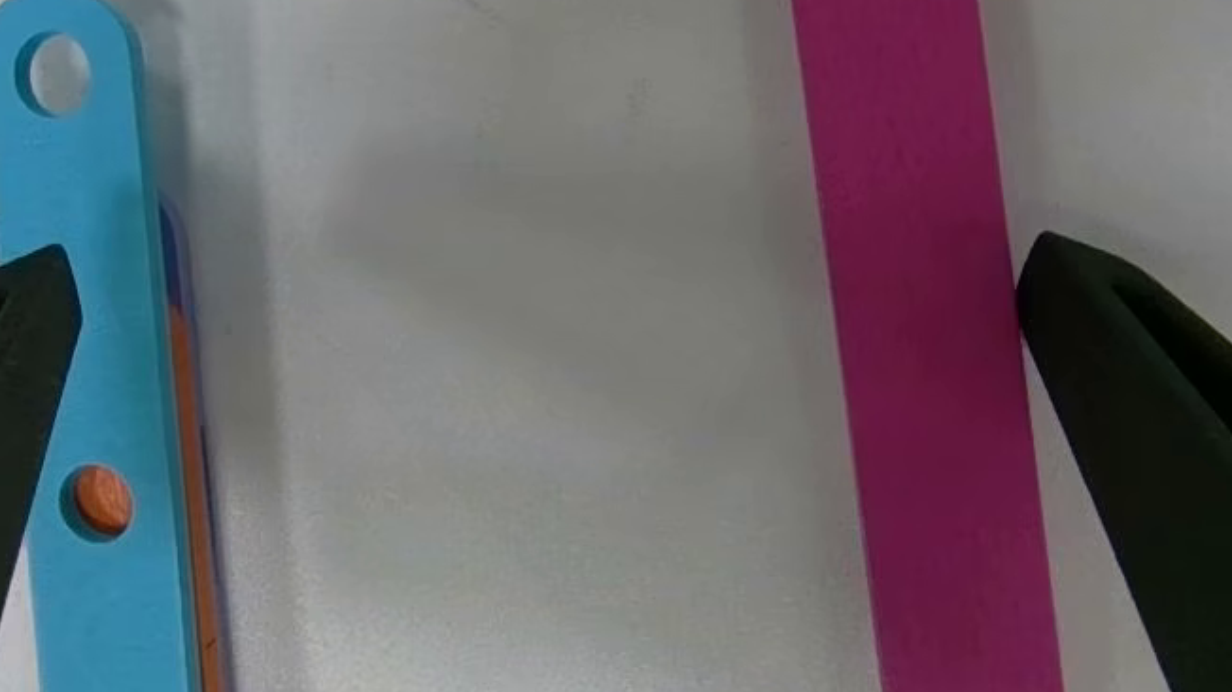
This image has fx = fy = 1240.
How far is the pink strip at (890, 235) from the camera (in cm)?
12.3
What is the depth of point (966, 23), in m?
0.12
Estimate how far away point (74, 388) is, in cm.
14.5
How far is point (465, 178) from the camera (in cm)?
14.3
